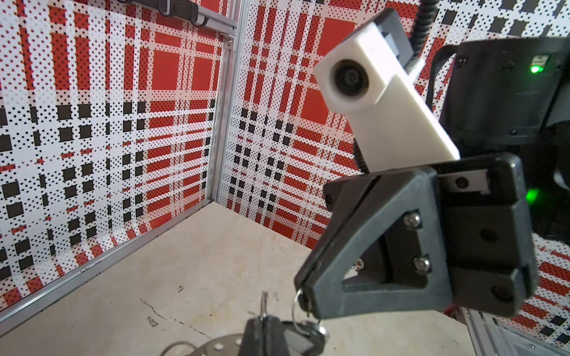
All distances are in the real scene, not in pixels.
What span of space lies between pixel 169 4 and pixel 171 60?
0.11 metres

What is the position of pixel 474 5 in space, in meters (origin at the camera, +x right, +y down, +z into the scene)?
(0.344, -0.295, 0.508)

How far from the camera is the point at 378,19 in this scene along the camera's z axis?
0.443 ft

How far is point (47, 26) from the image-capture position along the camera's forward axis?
12.24 inches

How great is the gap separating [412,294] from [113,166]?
1.781 feet

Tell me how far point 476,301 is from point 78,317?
0.51 m

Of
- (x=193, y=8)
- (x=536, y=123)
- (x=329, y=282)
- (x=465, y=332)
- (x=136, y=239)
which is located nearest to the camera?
(x=329, y=282)

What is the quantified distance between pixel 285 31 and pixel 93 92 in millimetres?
441

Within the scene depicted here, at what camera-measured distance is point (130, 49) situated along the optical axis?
424 millimetres

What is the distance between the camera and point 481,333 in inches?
23.06

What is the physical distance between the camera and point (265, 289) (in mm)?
522

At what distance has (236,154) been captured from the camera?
2.519 ft

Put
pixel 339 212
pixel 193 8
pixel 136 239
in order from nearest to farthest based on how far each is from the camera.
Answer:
1. pixel 339 212
2. pixel 193 8
3. pixel 136 239

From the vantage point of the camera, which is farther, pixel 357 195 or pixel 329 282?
pixel 357 195

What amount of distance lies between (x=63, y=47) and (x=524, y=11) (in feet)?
2.46

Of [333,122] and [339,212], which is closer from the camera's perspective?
[339,212]

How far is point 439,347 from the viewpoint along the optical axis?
1.703ft

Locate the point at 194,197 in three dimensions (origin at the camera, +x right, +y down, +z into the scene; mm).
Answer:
(-280, 58, 747)

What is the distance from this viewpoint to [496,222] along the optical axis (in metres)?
0.12

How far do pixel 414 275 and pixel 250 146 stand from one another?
2.127ft

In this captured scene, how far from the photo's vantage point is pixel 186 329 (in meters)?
0.40

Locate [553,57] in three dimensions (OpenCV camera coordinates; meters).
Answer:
(0.150, -0.063, 0.158)
